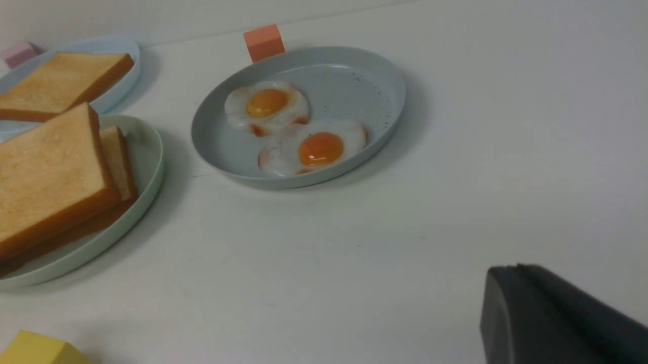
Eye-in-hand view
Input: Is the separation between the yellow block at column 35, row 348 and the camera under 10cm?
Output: No
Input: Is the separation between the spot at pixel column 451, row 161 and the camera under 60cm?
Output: Yes
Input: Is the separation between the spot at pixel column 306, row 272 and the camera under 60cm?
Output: Yes
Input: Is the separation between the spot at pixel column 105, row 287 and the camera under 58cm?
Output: Yes
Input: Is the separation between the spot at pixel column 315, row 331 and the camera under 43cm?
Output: Yes
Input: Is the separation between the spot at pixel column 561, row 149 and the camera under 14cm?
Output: No
